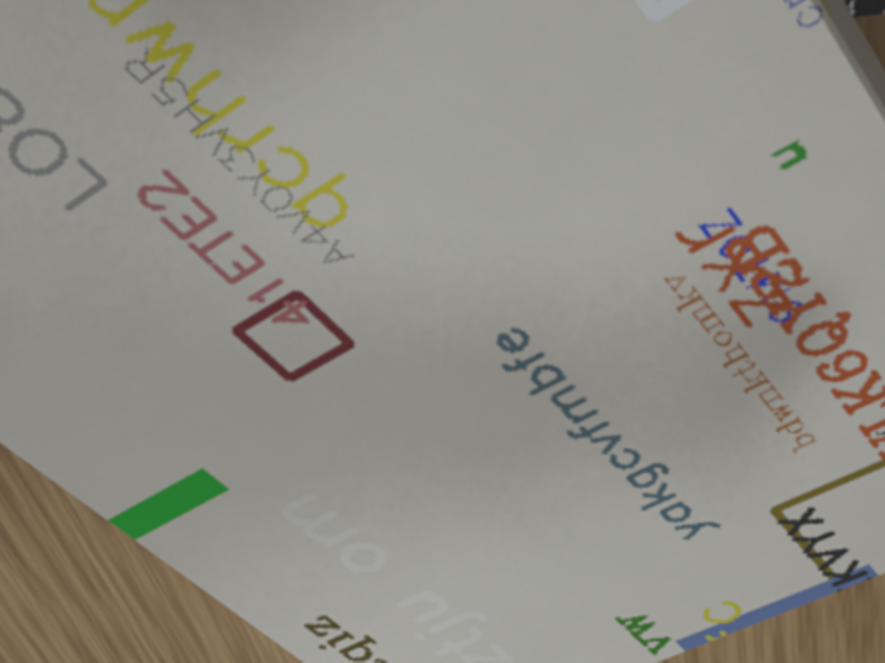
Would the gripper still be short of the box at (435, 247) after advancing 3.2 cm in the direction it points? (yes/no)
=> Yes.
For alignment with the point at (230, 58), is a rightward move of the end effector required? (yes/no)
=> No.
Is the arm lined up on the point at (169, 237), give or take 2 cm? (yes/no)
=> No.
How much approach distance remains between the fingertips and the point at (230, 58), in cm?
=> 5.7
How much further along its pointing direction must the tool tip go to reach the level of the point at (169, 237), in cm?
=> 5.7
